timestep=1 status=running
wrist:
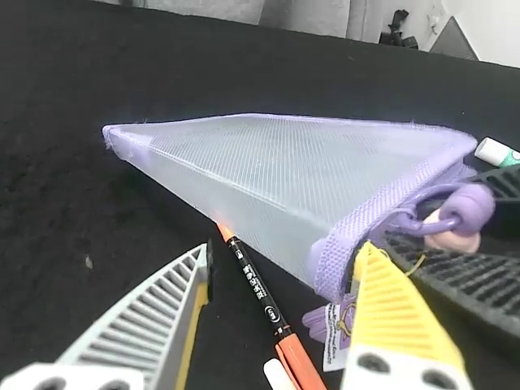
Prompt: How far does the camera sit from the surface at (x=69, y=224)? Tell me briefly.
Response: Maybe 25.5 centimeters.

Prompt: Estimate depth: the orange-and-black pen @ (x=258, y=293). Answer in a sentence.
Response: That's 25.7 centimeters.

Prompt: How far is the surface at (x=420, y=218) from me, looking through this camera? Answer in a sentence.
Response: That's 15.7 centimeters.

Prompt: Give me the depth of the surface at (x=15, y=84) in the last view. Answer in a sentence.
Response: It's about 32.3 centimeters away.

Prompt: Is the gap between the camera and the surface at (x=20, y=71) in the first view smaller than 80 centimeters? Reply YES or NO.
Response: YES.

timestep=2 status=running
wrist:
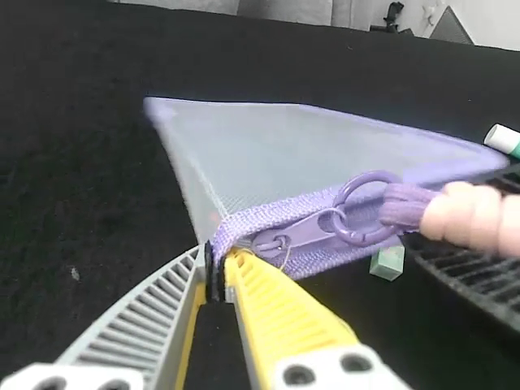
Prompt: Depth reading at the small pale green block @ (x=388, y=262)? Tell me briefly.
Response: Around 24.7 centimeters.

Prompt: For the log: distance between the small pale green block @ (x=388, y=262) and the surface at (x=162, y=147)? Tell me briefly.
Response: Approximately 18.6 centimeters.

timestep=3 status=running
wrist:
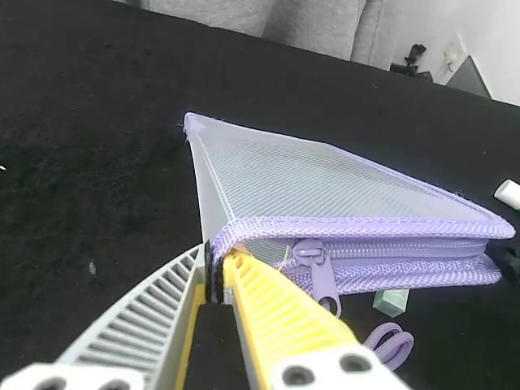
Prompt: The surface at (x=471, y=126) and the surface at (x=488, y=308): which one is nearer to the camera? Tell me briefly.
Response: Looks like the surface at (x=488, y=308).

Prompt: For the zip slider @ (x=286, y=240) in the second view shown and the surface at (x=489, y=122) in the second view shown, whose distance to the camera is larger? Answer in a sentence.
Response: The surface at (x=489, y=122) in the second view shown is deeper.

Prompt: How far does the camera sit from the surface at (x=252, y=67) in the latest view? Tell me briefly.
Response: Depth: 37.8 centimeters.

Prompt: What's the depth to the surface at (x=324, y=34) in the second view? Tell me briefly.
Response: 38.3 centimeters.

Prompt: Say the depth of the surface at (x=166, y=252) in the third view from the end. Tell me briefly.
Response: Estimated at 25.4 centimeters.

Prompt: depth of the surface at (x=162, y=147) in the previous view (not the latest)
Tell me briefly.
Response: Approximately 28.5 centimeters.

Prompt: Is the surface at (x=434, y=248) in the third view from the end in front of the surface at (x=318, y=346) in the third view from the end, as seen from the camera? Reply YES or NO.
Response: YES.

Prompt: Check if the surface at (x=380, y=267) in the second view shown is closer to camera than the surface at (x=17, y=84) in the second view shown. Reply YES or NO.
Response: YES.

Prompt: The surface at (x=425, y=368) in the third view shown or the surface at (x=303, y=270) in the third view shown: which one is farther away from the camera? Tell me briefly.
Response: Farther: the surface at (x=425, y=368) in the third view shown

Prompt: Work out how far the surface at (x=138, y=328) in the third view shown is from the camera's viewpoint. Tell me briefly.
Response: 9.3 centimeters or so.

